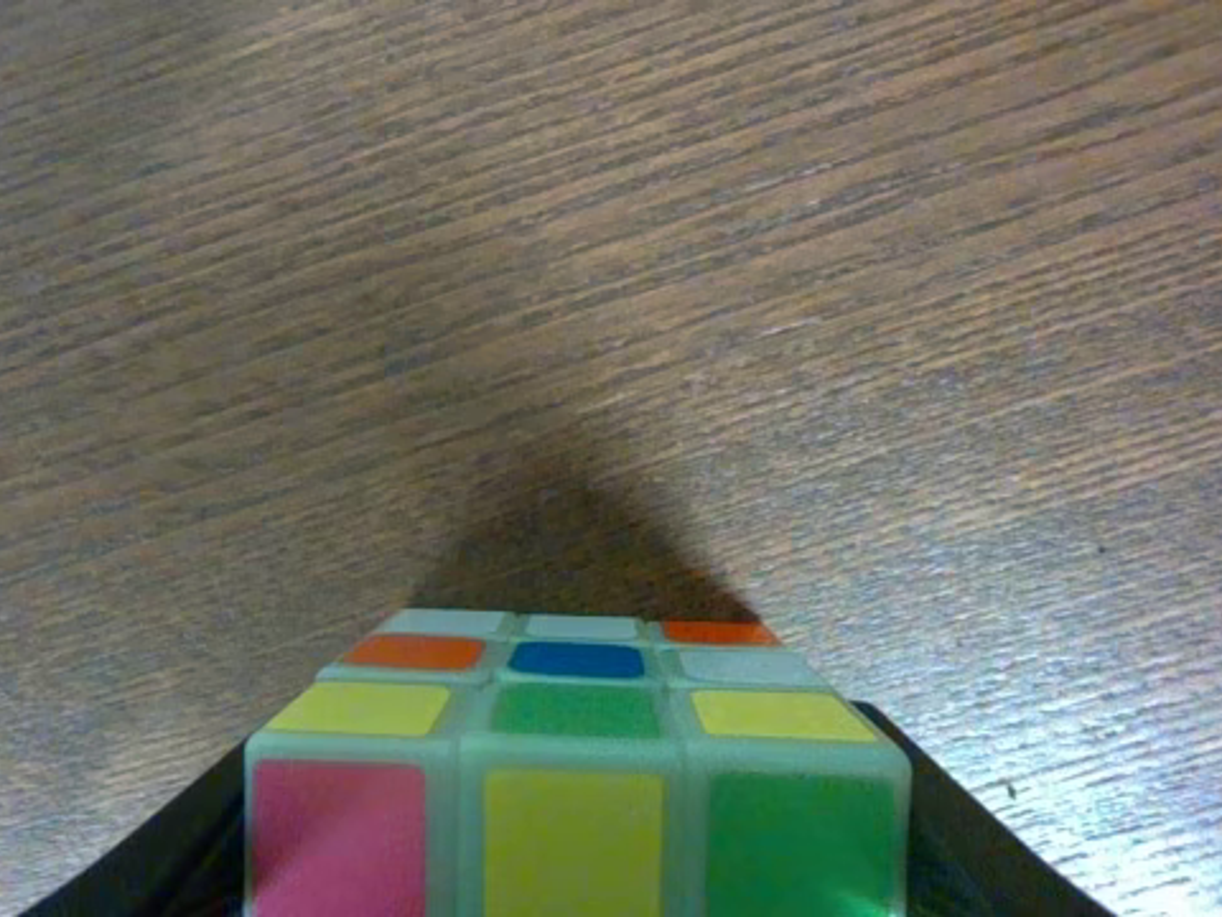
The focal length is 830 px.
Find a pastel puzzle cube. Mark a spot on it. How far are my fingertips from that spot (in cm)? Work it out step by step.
Where the fingertips would meet: pixel (538, 759), depth ≈ 9.5 cm
Pastel puzzle cube: pixel (528, 765), depth ≈ 6.8 cm
Ahead = object depth − fingertip depth = 6.8 − 9.5 = -2.7 cm
Right of the fingertips ≈ -0.1 cm
Down from the fingertips ≈ -0.9 cm
Straight-line distance = √(ahead² + right² + down²) = √((-2.7)² + (-0.1)² + (-0.9)²) = 2.8 cm
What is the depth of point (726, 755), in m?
0.069
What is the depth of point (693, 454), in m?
0.123
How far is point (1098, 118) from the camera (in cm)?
12.0
